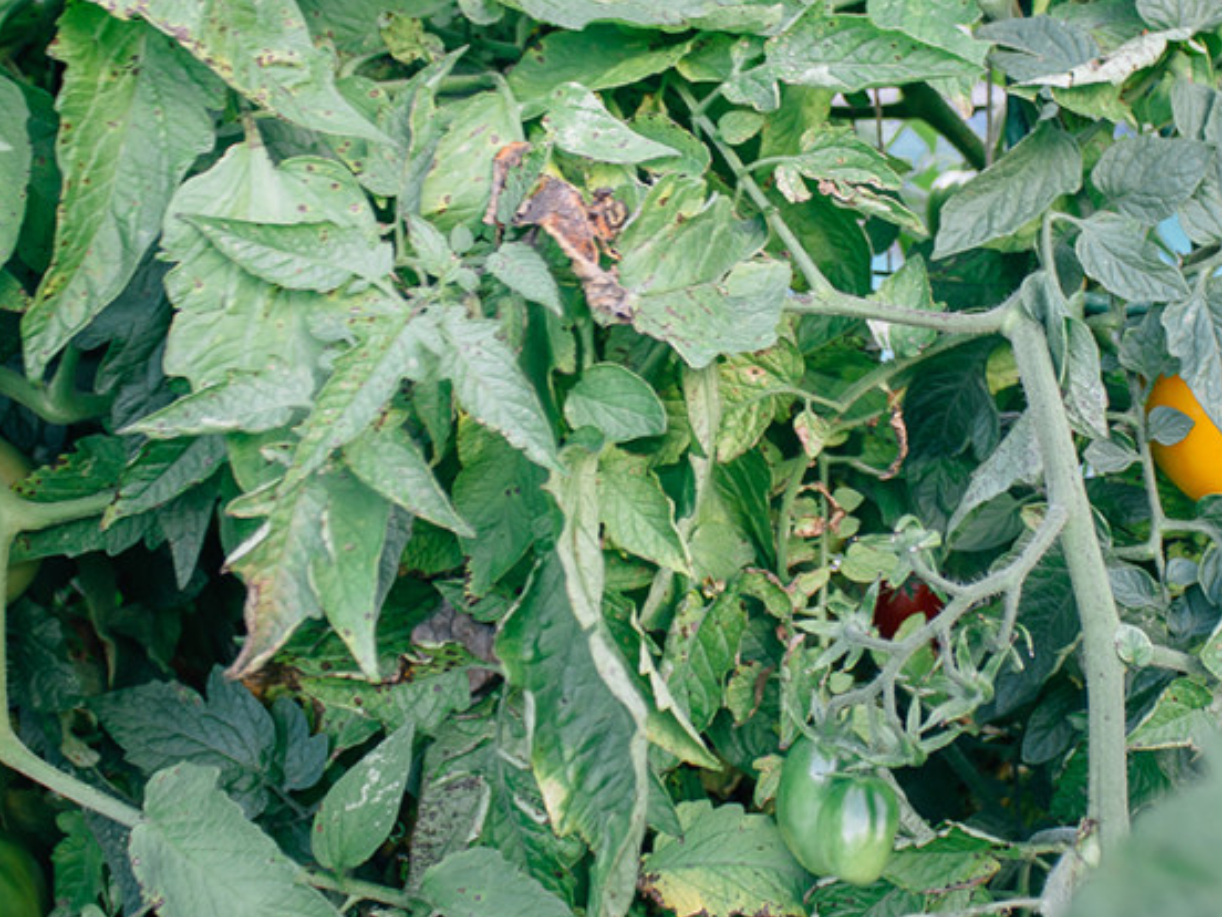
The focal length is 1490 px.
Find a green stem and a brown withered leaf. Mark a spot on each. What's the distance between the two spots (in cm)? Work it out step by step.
Green stem: at (1076, 577), depth ≈ 42.4 cm
Brown withered leaf: at (570, 229), depth ≈ 44.0 cm
Difference across the image ≈ 17.7 cm
Depth difference = 44.0 − 42.4 = 1.6 cm
Total distance = √(difference across the image² + depth difference²) = √(17.7² + 1.6²) = 17.8 cm
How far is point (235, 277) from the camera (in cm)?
42.4
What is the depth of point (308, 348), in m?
0.418
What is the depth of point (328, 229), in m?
0.431
